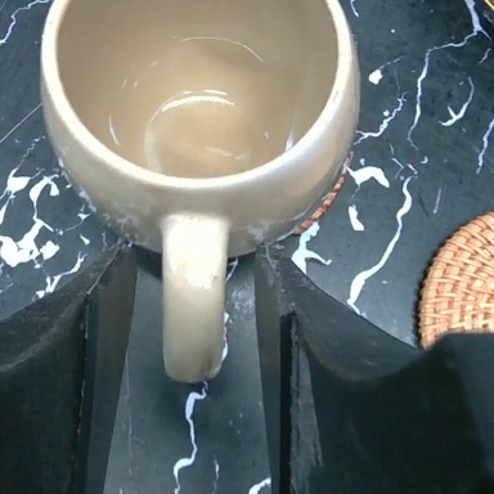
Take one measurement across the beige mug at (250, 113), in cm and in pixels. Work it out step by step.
Actual span ~ 8.4 cm
Edges: (85, 197), (355, 60)
Span in the image = sqrt((355 - 85)**2 + (197 - 60)**2) = 303 px
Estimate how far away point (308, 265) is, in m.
0.230
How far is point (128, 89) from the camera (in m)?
0.195
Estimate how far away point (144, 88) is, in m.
0.201
